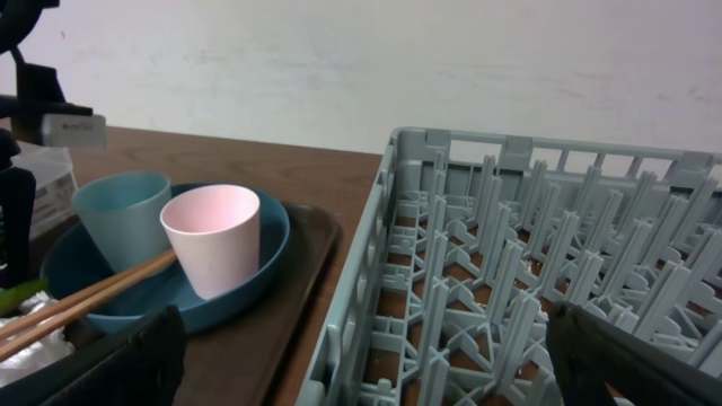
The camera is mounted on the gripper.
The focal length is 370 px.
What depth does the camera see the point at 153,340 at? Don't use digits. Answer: Eight centimetres
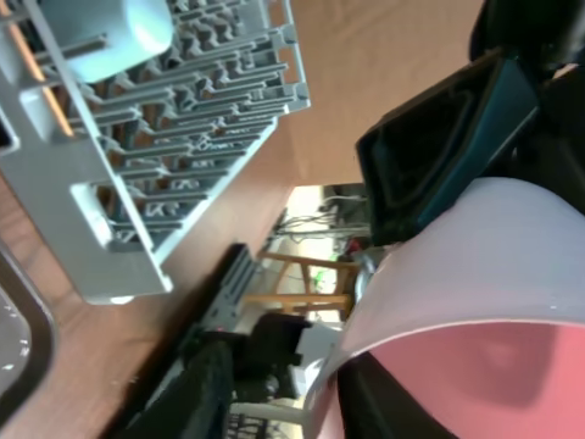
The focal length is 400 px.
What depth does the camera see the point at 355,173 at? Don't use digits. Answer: Ninety-two centimetres
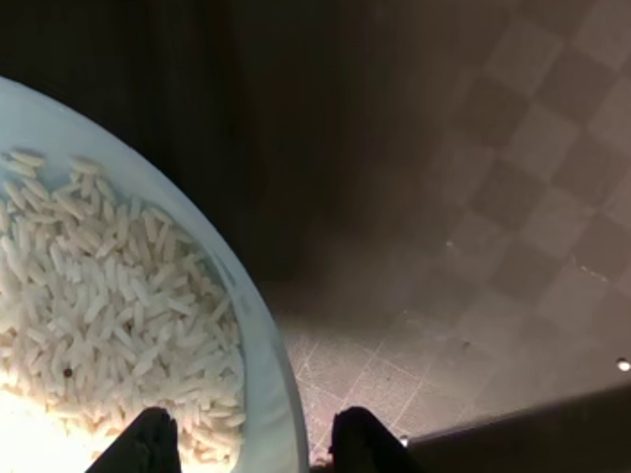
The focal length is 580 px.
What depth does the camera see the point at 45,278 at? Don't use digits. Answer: Eleven centimetres
